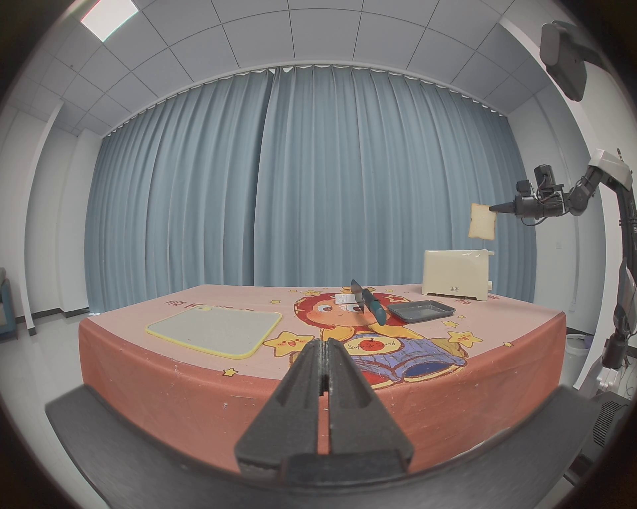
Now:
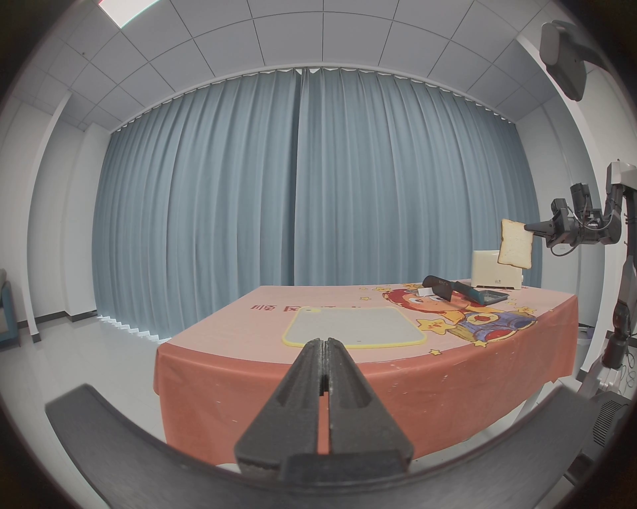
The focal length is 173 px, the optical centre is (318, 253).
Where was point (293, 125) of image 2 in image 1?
[260, 126]
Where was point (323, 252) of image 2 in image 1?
[283, 252]
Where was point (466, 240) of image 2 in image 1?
[445, 239]
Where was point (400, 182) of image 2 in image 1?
[368, 178]
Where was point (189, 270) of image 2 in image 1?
[164, 269]
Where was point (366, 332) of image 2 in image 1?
[209, 334]
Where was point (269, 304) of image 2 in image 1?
[182, 300]
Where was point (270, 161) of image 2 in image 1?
[236, 162]
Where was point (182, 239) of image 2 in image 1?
[158, 239]
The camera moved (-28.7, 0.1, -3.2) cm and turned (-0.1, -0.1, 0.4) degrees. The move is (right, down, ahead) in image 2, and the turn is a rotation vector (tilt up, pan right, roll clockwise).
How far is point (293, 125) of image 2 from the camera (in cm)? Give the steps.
Same point in image 1: (260, 126)
Lens distortion: too large to triangulate
Depth ≈ 126.3 cm
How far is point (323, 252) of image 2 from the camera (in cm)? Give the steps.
Same point in image 1: (283, 252)
Lens distortion: small
With the camera's turn undone = (283, 252) rotated by (0.1, 0.1, -0.4) degrees = (283, 252)
Parallax in x = 283 - 323 = -40 px
Pixels from centre = 283 - 318 = -35 px
Depth = (focal length · move right - pixels from centre · move ahead) / parallax = (173 · (-28.7) - (-35) · (-3.2)) / (-40) = (-4965.1 - 112) / (-40) = -5077.1 / (-40) = 126.9 cm
